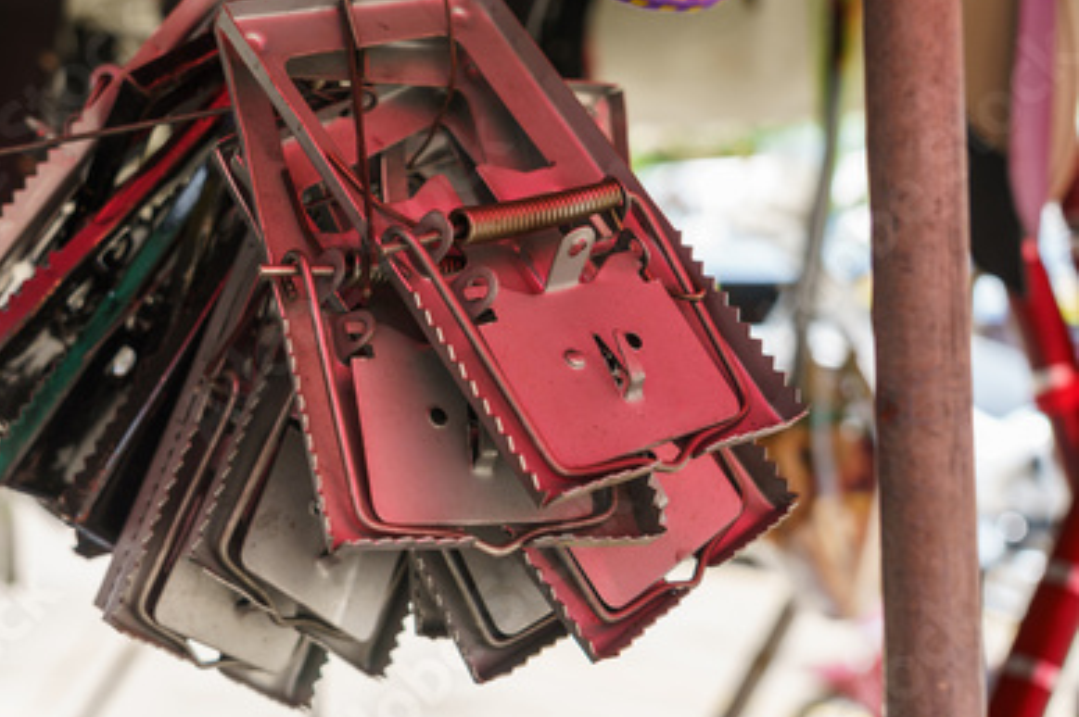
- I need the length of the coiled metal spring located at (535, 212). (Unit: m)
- 0.052 m
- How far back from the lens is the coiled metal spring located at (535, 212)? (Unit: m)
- 0.630 m
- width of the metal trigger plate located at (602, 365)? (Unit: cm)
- 6.2 cm
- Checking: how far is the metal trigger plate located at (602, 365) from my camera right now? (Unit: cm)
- 62.5 cm
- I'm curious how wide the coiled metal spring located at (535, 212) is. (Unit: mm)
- 9 mm
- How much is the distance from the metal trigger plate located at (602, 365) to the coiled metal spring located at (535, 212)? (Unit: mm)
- 50 mm
